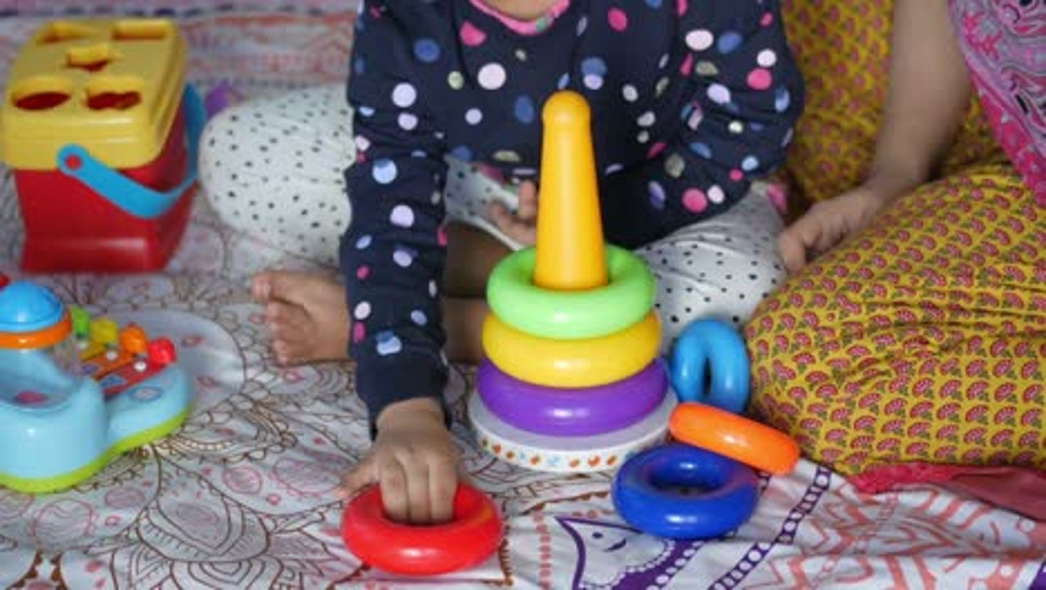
- What's the camera's distance to the stacking ring tower?
- 167cm
- What's the camera's distance to the yellow ring at pixel [573, 354]?
- 168cm
- What's the camera's distance to the surface at [398, 144]?
- 183cm
- What's the camera's distance to the red ring at pixel [423, 539]?
- 158cm
- What's the camera's distance to the blue ring toy at pixel [676, 506]?
- 164cm
- What's the camera's distance to the purple ring at pixel [573, 401]?
- 170cm
